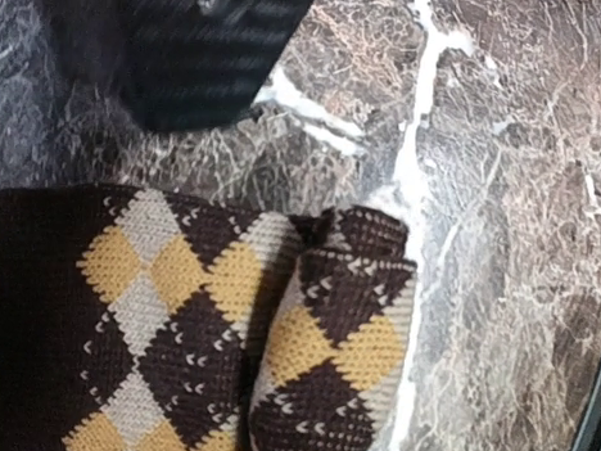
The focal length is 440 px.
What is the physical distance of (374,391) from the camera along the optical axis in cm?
7.6

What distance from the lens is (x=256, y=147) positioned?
11.2 cm

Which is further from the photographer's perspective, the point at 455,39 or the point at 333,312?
the point at 455,39

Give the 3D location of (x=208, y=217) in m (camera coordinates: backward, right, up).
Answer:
(-0.093, -0.020, 0.002)

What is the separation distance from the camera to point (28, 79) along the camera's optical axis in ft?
0.34

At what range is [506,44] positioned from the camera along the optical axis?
13.4cm

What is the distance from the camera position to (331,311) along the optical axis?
7.6 centimetres

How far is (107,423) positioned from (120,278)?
0.03 metres

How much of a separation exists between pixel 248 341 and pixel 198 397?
1.7 cm

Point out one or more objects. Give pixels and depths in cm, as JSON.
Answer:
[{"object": "dark brown argyle sock", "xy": [145, 350], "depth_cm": 8.9}]

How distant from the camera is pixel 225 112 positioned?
5.5cm

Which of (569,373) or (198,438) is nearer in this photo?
(198,438)

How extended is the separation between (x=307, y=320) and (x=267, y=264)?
0.88 inches

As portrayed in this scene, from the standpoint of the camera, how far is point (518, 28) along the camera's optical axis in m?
0.14

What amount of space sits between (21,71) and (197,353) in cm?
9.2

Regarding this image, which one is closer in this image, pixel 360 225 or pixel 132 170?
pixel 360 225

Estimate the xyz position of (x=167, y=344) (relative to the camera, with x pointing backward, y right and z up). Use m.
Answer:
(-0.090, -0.029, -0.026)

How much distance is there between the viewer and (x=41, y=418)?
0.09 m
